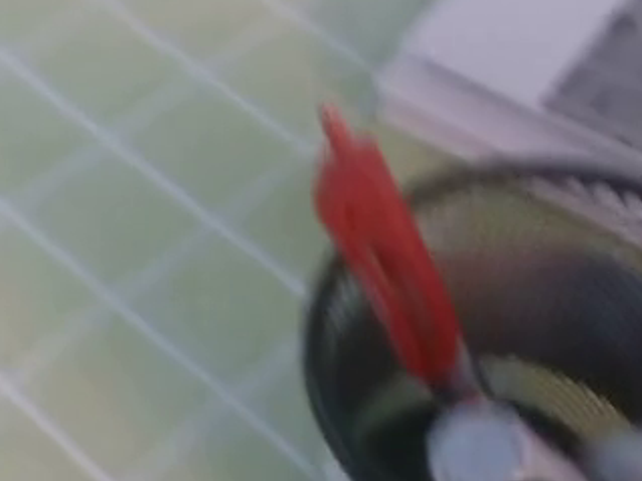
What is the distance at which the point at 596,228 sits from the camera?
0.859ft

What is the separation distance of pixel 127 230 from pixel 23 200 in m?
0.034

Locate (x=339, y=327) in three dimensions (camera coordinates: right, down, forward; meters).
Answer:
(0.003, 0.016, 0.229)

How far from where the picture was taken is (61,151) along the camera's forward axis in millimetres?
376

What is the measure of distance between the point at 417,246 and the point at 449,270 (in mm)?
36

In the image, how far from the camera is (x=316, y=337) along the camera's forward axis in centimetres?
22.3

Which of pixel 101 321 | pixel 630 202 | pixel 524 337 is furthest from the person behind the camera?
pixel 101 321

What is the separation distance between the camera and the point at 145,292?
345mm

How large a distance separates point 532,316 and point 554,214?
0.031m

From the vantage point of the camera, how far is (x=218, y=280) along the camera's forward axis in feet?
1.141

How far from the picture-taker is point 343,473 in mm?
218

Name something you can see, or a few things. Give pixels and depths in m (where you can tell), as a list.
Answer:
- grey-capped marker (486,453)
- red pen (385,266): 0.224 m

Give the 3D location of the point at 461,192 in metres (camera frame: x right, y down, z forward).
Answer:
(0.028, -0.010, 0.249)

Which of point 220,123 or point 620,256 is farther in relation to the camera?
point 220,123

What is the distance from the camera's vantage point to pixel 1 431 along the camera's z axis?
1.038 ft

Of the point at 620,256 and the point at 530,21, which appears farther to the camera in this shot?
the point at 530,21

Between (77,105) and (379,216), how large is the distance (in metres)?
0.191

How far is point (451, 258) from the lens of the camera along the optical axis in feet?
0.848
